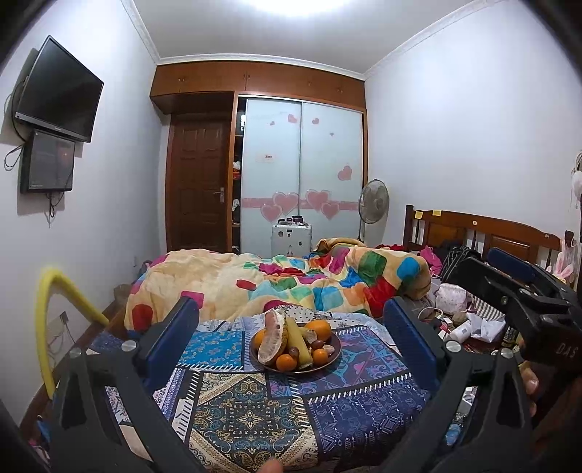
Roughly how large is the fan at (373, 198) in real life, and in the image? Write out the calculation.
Real size ≈ 41.3 cm
Edges: (373, 179), (373, 223)
Size in pixels = 223 - 179 = 44 px
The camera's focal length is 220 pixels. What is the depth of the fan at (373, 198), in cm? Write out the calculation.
Distance = focal length · real size / size in pixels = 220 · 41.3 / 44 = 206.5 cm
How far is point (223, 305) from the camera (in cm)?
71.6
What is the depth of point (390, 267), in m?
0.838
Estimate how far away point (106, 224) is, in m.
1.310
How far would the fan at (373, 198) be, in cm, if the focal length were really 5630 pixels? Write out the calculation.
Distance = focal length · real size / size in pixels = 5630 · 41.3 / 44 = 5284.5 cm
